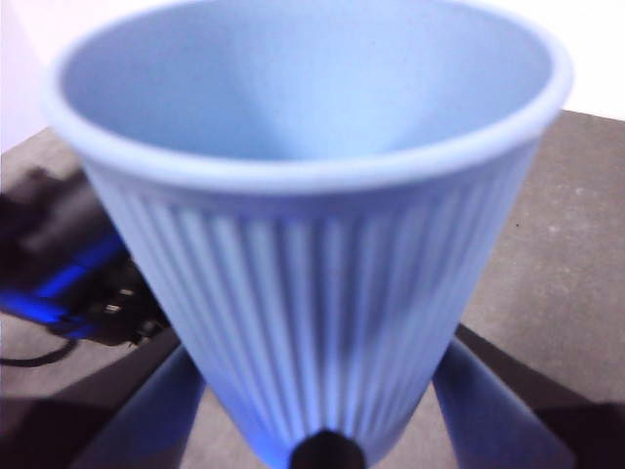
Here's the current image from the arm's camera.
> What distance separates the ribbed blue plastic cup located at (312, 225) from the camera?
about 0.049m
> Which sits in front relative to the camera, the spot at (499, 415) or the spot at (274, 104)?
the spot at (499, 415)
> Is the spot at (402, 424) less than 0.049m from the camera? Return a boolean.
false
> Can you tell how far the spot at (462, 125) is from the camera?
about 0.088m
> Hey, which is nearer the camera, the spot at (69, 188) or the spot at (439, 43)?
the spot at (439, 43)
